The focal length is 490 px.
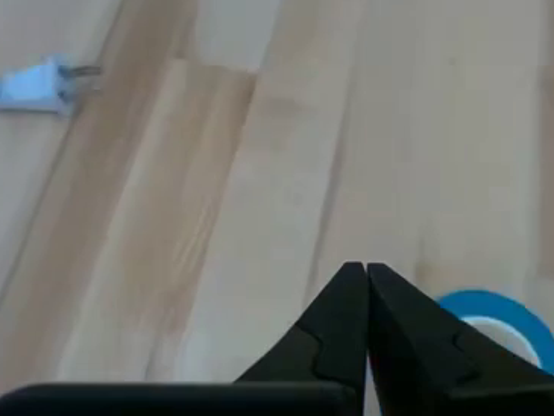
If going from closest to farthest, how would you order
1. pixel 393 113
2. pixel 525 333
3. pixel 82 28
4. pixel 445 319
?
pixel 445 319 → pixel 525 333 → pixel 393 113 → pixel 82 28

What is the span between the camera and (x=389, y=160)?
222mm

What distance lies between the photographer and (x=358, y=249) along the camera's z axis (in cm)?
20.9

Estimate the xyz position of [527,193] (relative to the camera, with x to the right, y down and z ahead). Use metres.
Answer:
(0.114, -0.007, 0.214)

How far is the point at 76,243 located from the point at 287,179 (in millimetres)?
93

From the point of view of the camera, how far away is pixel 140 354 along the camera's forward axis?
0.652ft

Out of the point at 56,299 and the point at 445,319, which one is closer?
the point at 445,319

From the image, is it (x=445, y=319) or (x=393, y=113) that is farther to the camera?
(x=393, y=113)

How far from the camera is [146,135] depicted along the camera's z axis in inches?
9.09

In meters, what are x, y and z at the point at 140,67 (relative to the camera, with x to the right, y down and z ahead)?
(-0.066, -0.068, 0.243)

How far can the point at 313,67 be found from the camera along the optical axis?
0.240 m

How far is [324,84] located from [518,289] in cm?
12.9

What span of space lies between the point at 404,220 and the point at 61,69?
168mm

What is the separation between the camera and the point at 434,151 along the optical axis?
22.3 centimetres

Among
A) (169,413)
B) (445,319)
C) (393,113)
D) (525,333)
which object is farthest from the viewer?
(393,113)

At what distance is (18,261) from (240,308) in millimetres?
94

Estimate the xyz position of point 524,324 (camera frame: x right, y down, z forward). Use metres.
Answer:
(0.091, 0.043, 0.173)

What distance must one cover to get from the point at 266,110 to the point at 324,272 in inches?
3.22

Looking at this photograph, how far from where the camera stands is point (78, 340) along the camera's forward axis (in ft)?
0.662

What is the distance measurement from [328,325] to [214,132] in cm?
16.8

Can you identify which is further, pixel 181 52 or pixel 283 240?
pixel 181 52

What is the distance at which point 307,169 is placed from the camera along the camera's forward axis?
222 mm

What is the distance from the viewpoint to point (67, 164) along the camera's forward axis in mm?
227
